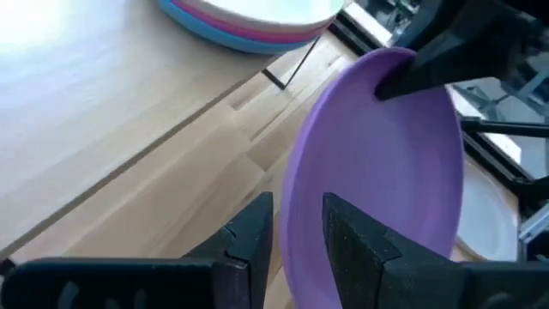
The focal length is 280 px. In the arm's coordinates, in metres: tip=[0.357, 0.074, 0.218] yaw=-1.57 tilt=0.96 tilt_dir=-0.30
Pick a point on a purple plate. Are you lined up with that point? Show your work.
Purple plate: at (378, 153)
Going straight down, the gripper lands at: (202, 282)
Gap right in the picture ≈ 0.093 m
Gap up in the picture ≈ 0.073 m
Picture right, in the arm's axes = (cos(yaw), sin(yaw)) = (cos(-1.57), sin(-1.57)) = (0.001, -1.000)
Picture up, in the arm's axes = (-sin(yaw), cos(yaw)) = (1.000, 0.001)
Move = gap right × picture right + gap up × picture up = 0.093 × (0.001, -1.000) + 0.073 × (1.000, 0.001) = (0.073, -0.093) m
Target = tip + move = (0.357, 0.074) + (0.073, -0.093) = (0.430, -0.019) m
Length of the move = √(0.073² + (-0.093)²) = 0.118 m
Lined up (within 0.02 m)? 0.118 ≥ 0.02, so no
